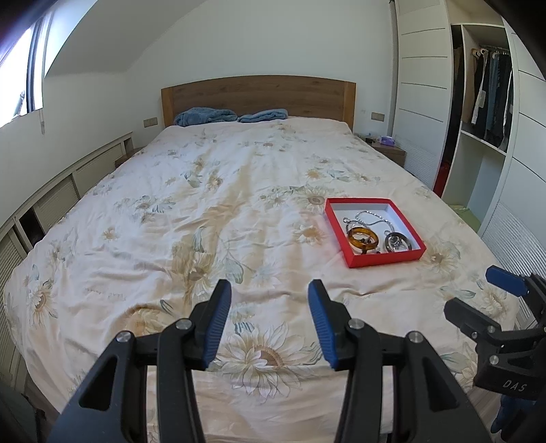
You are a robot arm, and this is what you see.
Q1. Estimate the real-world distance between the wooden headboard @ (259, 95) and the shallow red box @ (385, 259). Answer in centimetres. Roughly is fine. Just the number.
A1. 180

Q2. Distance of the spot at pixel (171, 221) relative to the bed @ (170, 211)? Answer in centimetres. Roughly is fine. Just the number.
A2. 5

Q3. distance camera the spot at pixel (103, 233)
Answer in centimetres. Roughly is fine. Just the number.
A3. 46

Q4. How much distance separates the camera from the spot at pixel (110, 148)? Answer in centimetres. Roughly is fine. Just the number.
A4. 142

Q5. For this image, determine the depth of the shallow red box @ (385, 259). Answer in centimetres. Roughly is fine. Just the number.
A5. 39

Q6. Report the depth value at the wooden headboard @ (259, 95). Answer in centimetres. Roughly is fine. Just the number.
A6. 161

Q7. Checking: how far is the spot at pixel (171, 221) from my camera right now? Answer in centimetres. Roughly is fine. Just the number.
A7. 49

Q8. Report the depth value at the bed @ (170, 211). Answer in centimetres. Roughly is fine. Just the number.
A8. 53

